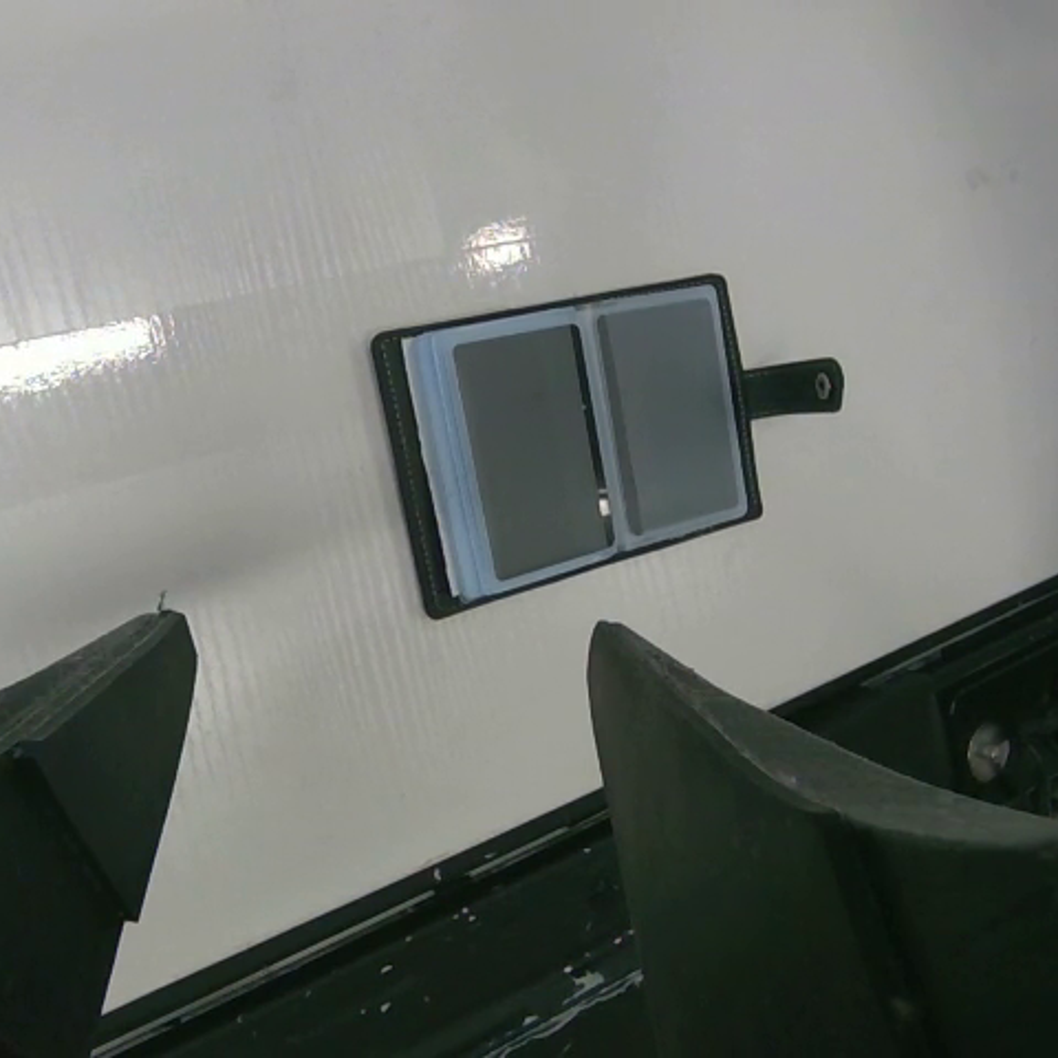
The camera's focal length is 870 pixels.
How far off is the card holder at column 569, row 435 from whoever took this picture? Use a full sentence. The camera sees the card holder at column 569, row 435 at a depth of 317 mm.
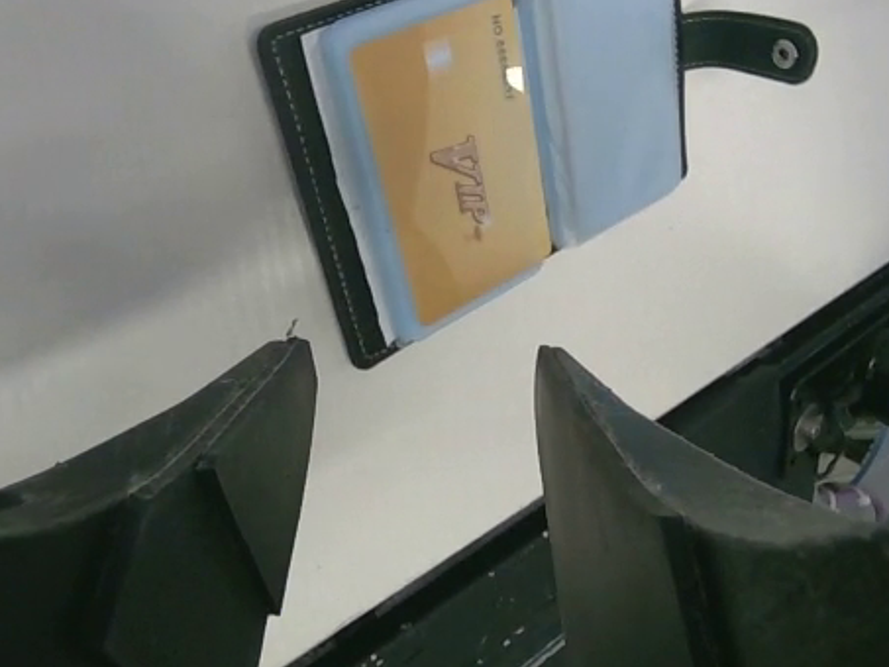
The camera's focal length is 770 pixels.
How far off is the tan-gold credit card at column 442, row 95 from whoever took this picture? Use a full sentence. The camera sees the tan-gold credit card at column 442, row 95 at a depth of 211 mm.
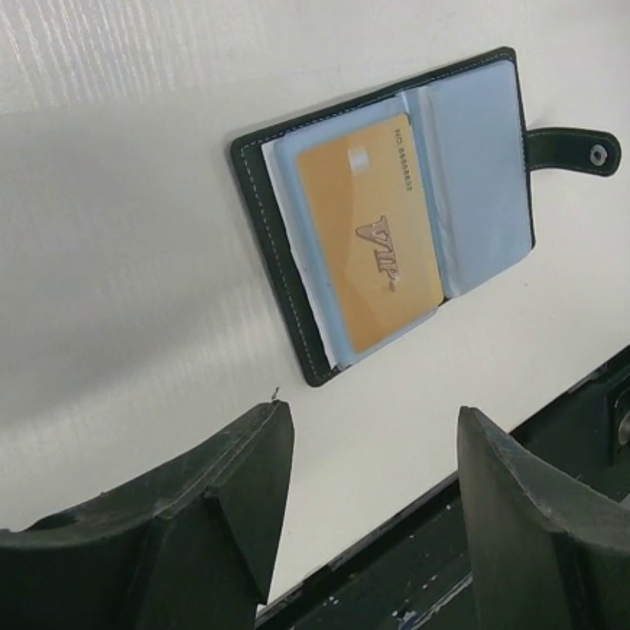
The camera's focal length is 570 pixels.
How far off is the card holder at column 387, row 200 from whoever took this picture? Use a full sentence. The camera sees the card holder at column 387, row 200 at a depth of 229 mm.
